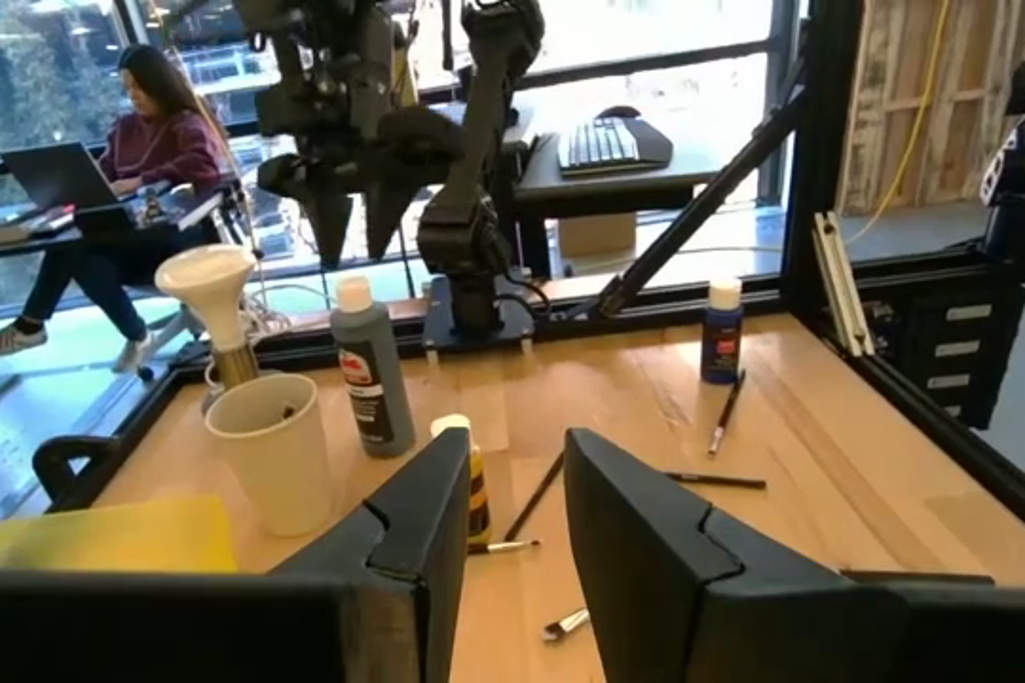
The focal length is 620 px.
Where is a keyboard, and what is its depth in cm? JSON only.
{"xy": [600, 148], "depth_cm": 115.7}
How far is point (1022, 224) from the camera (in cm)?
65.5
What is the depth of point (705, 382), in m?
0.59
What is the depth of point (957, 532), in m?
0.40
